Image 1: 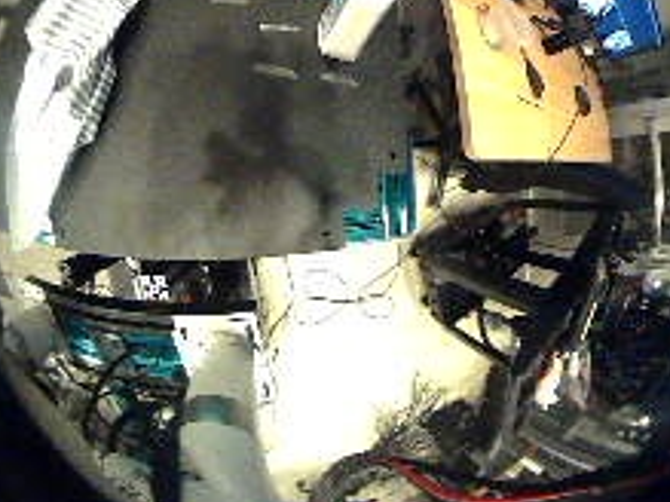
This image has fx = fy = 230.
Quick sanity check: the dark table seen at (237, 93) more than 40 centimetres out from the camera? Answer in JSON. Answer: {"result": false}
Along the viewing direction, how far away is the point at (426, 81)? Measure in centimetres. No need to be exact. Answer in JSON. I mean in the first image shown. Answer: {"result_cm": 100}
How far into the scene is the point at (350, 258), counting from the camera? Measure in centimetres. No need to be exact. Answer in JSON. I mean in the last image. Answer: {"result_cm": 124}
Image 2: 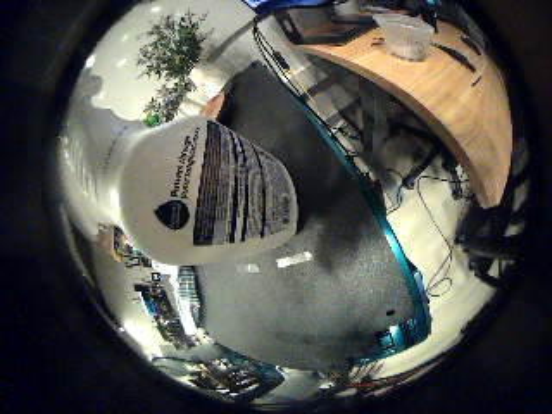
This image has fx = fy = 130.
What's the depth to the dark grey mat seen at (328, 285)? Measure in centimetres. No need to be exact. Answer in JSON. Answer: {"result_cm": 10}
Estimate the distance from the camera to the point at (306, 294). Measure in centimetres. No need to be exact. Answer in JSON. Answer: {"result_cm": 11}
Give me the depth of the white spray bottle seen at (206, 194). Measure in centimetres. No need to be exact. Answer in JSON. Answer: {"result_cm": 6}
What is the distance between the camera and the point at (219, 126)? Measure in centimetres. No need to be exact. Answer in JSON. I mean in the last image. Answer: {"result_cm": 9}
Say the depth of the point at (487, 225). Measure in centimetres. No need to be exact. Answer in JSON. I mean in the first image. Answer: {"result_cm": 113}
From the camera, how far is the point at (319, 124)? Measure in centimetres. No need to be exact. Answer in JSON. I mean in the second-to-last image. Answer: {"result_cm": 24}
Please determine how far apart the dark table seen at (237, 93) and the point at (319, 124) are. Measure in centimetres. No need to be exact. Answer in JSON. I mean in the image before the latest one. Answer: {"result_cm": 10}
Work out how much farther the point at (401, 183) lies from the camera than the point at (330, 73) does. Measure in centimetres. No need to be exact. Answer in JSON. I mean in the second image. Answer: {"result_cm": 11}
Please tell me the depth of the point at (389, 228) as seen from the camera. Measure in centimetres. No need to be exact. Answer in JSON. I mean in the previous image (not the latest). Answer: {"result_cm": 32}
